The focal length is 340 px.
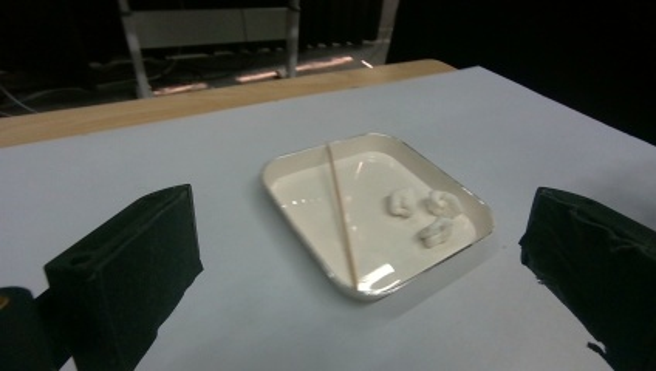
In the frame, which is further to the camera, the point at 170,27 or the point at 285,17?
the point at 285,17

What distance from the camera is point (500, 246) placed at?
10.46 inches

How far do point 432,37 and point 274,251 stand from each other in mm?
1247

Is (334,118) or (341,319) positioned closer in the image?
(341,319)

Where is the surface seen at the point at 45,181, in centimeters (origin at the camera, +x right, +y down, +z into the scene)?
(-22.3, -0.3, 26.3)

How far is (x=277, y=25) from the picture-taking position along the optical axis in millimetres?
1750

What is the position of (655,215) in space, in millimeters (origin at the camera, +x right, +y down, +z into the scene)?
(314, 28, 320)

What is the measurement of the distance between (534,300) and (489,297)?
0.106 ft

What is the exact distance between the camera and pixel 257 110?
0.39m

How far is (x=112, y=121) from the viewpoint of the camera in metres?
0.37

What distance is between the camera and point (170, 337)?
0.603 feet

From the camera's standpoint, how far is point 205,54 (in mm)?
2016

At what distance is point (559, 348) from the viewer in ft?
0.67

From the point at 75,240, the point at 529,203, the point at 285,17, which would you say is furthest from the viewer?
the point at 285,17

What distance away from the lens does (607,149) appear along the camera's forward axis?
41.4 cm

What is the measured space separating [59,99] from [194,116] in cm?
154.1

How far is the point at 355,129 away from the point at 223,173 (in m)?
0.16

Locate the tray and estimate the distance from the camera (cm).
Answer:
(310,192), 28.7 cm
